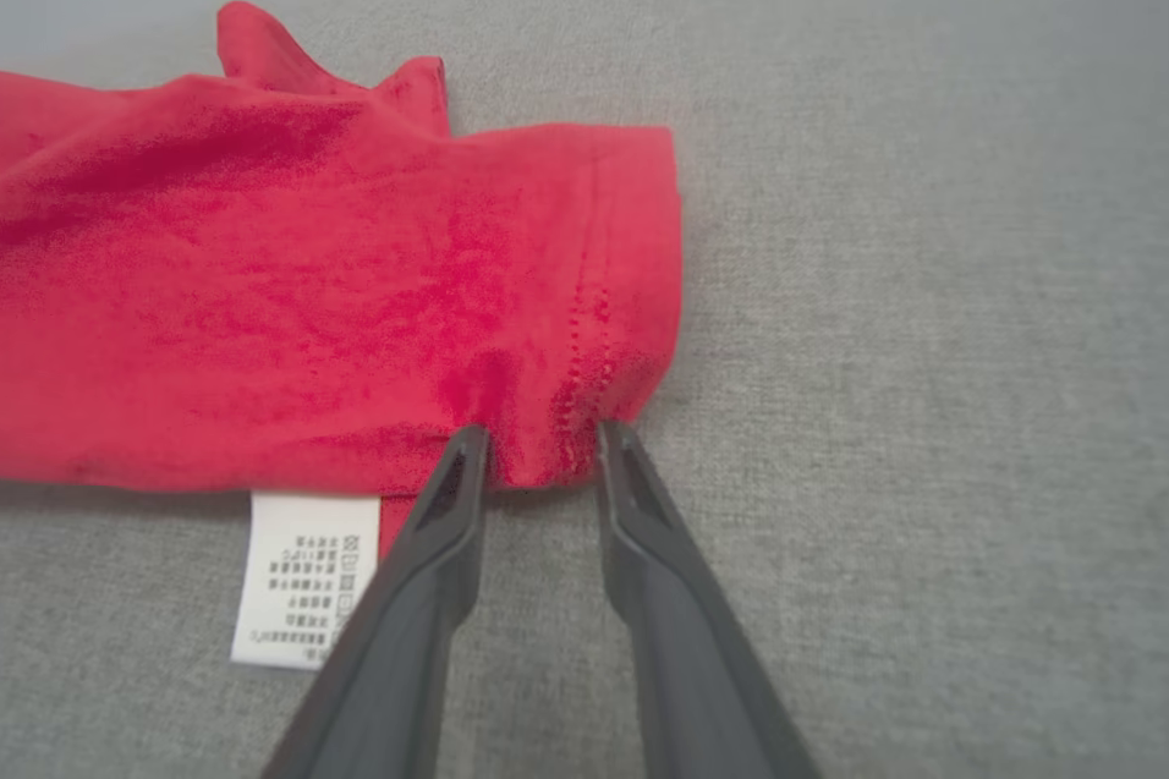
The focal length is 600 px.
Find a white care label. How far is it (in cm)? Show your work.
Position in the image: (302, 577)
Endpoints: (295, 668), (318, 497)
Size in the image = √((318 − 295)² + (668 − 497)²) = 173 px
True size ≈ 2.8 cm
Depth = focal length × true size / size in the image = 600 × 2.8 / 173 = 9.7 cm
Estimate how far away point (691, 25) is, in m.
0.185
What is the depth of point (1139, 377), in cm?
9.3
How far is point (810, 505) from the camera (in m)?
0.093
